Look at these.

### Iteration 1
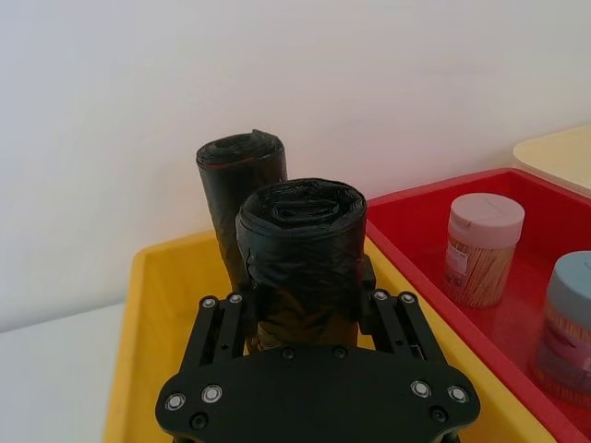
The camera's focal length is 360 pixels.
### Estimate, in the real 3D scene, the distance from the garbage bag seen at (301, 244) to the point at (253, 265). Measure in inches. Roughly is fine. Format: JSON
{"answer_in": 1}

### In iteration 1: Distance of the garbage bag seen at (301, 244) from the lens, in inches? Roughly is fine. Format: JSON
{"answer_in": 5}

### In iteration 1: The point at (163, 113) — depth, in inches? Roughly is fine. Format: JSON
{"answer_in": 11}


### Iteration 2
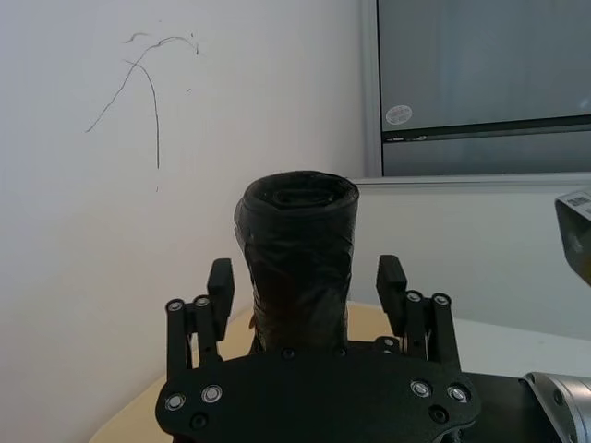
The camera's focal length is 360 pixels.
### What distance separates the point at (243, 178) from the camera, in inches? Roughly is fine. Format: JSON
{"answer_in": 21}


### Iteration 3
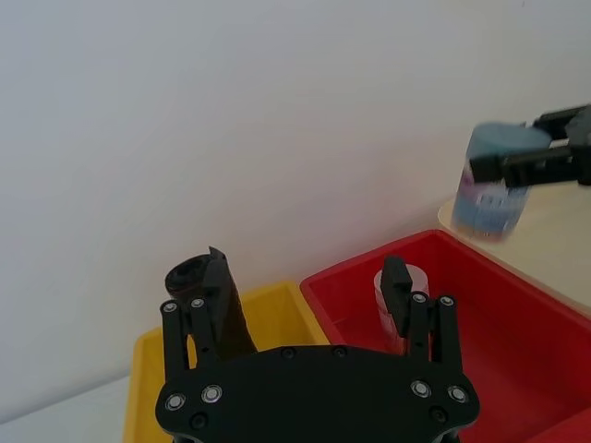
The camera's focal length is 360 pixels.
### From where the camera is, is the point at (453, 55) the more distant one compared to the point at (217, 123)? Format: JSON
{"answer": true}

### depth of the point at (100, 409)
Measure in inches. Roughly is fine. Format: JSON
{"answer_in": 16}

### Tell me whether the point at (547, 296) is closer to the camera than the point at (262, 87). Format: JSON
{"answer": true}

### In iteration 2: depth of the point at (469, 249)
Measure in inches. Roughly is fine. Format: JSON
{"answer_in": 29}

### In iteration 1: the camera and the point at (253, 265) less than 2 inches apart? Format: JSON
{"answer": false}

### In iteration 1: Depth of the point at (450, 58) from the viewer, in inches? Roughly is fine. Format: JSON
{"answer_in": 13}

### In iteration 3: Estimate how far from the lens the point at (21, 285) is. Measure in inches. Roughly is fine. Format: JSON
{"answer_in": 14}

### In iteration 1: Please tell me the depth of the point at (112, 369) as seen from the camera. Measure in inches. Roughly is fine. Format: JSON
{"answer_in": 12}

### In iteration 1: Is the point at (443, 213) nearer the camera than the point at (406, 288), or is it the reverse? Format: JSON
{"answer": "point at (406, 288)"}

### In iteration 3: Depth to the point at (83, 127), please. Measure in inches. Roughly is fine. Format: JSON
{"answer_in": 12}

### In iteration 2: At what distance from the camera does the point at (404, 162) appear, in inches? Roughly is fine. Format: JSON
{"answer_in": 43}

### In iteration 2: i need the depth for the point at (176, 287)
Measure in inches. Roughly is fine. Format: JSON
{"answer_in": 17}

